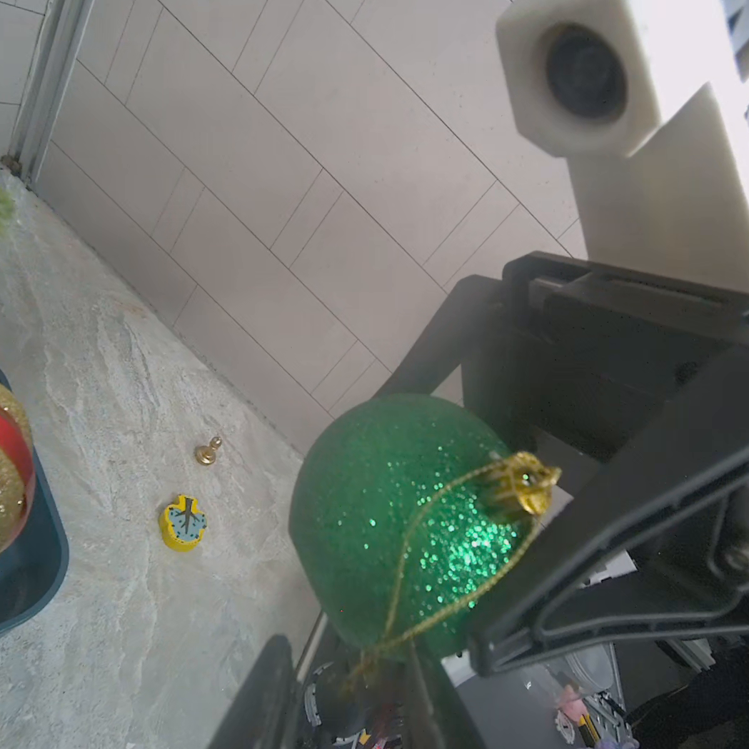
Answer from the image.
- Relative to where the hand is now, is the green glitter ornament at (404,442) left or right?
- Right, I think.
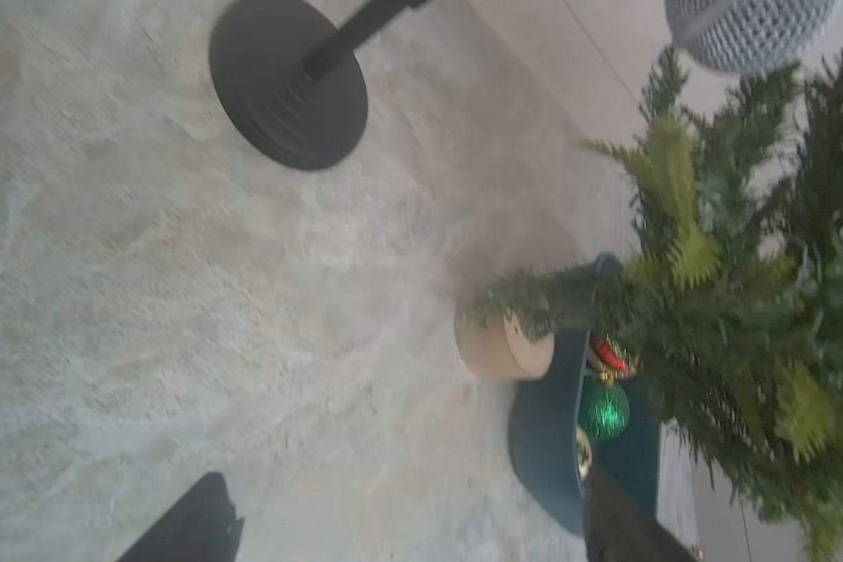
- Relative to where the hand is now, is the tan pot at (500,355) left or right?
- Right, I think.
